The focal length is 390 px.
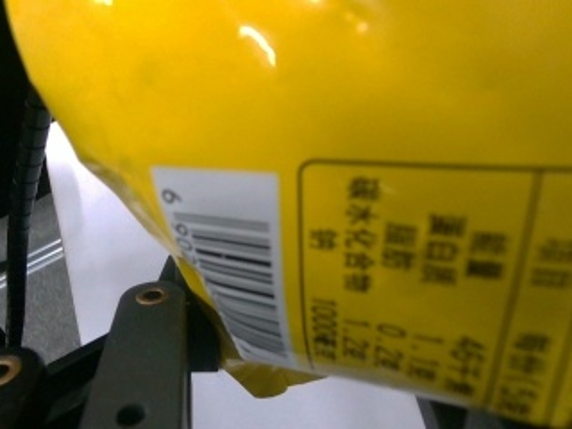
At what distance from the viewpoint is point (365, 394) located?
6.45 inches

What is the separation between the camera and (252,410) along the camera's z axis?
6.53 inches

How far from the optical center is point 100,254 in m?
0.236

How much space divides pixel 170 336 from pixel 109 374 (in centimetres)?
1.3

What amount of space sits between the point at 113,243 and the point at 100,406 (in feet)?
0.657

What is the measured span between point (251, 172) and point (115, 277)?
7.86 inches

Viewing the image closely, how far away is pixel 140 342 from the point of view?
0.072 metres

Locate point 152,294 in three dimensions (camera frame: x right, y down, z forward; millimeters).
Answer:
(-31, 18, 87)

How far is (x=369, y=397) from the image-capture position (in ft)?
0.534

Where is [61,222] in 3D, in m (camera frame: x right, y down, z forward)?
(-0.158, 0.006, 0.261)

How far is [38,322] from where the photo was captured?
1113 mm

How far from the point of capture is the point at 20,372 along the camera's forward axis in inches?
2.55

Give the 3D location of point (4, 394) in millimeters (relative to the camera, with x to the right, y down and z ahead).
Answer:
(-47, 30, 60)

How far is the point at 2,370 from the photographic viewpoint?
2.63 inches

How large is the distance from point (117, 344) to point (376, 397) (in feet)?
0.412

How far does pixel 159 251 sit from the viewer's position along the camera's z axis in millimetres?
230
